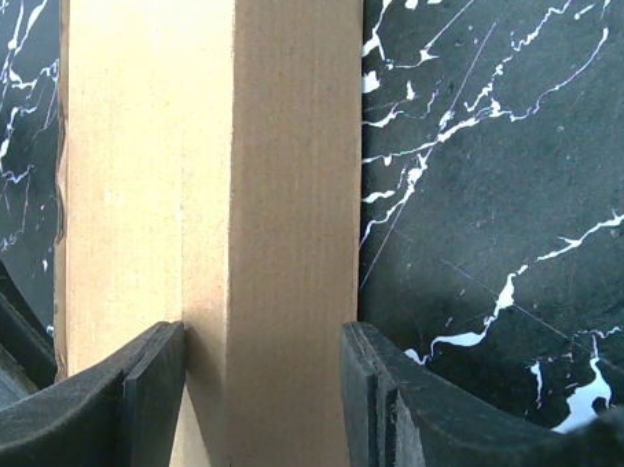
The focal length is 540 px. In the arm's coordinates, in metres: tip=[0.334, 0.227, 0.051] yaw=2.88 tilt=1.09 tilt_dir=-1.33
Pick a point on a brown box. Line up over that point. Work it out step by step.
Brown box: at (209, 177)
Spot straight below the gripper: (261, 332)
Gap right in the picture ≈ -0.003 m
Gap up in the picture ≈ 0.041 m
Picture right, in the arm's axes = (cos(yaw), sin(yaw)) = (cos(2.88), sin(2.88)) = (-0.966, 0.259)
Picture up, in the arm's axes = (-sin(yaw), cos(yaw)) = (-0.259, -0.966)
Move = gap right * picture right + gap up * picture up = -0.003 * (-0.966, 0.259) + 0.041 * (-0.259, -0.966) = (-0.008, -0.040) m
Goal = tip + move = (0.334, 0.227) + (-0.008, -0.040) = (0.326, 0.187) m
Distance to move = sqrt((-0.008)^2 + (-0.040)^2) = 0.041 m
Lined up to begin with (within 0.02 m)? 0.041 >= 0.02, so no
